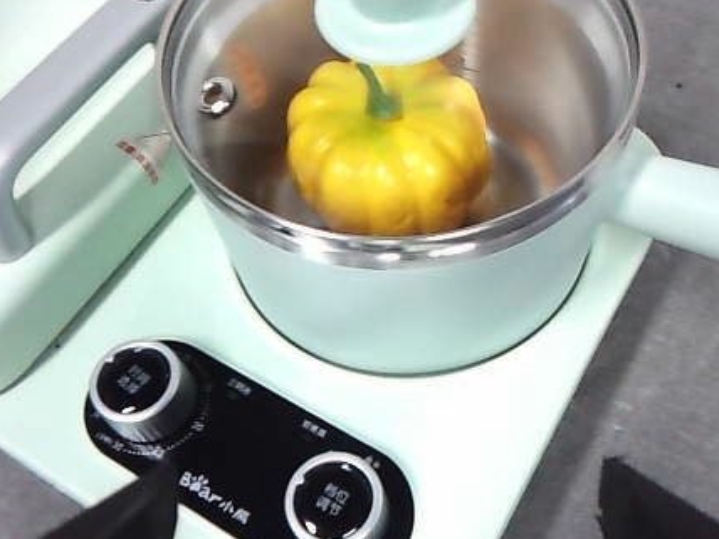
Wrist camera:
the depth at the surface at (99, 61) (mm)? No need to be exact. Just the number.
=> 289
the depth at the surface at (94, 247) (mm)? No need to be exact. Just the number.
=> 304
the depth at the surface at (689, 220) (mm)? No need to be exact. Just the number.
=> 245
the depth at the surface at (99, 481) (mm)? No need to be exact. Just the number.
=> 277
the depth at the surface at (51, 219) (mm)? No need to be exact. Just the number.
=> 296
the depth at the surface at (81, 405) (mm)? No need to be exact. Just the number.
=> 292
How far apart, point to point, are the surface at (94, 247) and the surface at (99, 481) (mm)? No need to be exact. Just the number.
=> 90
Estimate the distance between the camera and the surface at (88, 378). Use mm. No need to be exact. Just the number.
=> 299
